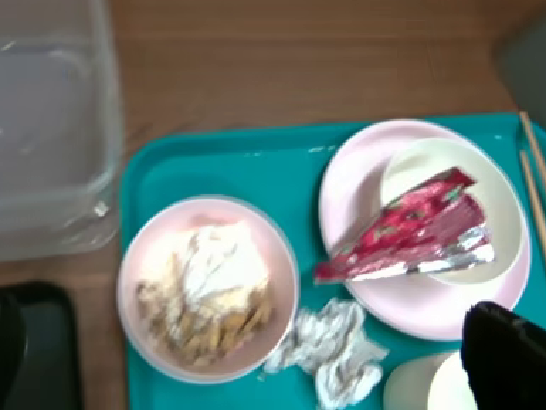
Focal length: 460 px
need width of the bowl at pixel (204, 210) Looks like 4.7 inches.
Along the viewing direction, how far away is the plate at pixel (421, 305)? 14.5 inches, roughly.
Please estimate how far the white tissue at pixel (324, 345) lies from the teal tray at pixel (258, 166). It comes to 6.0 inches.
